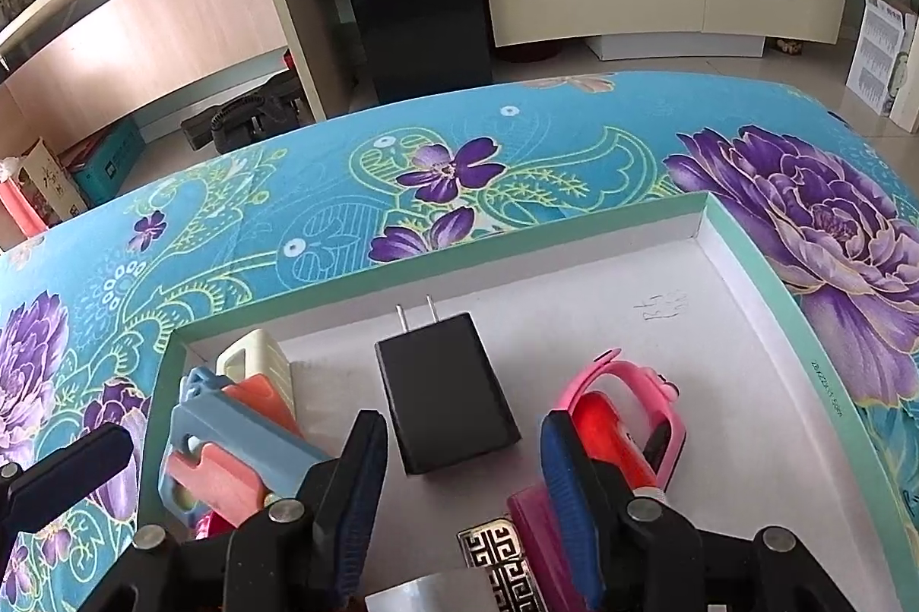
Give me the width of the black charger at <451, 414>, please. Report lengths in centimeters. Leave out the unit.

4.0

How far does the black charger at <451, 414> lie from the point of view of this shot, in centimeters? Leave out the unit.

16.1

